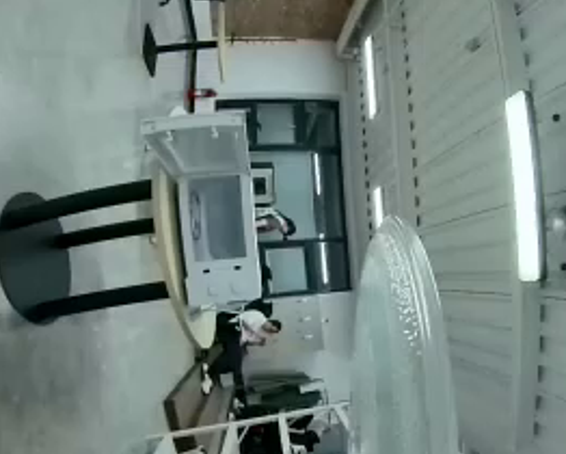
Measure how far the round counter at x=167, y=225 and the white boxy appliance at x=212, y=215 are from each other.
Answer: about 0.7 feet
What distance separates the white boxy appliance at x=212, y=215 from the camera?
Answer: about 4.5 feet
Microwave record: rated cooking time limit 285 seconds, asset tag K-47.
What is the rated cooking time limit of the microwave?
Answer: The microwave's rated cooking time limit is 285 seconds.
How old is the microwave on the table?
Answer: The photo doesn't show how old the microwave is, so I can't tell.
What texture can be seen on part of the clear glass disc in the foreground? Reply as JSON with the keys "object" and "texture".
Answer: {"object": "clear glass disc", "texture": "small raised bumps"}
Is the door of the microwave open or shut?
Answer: The microwave's door is open.
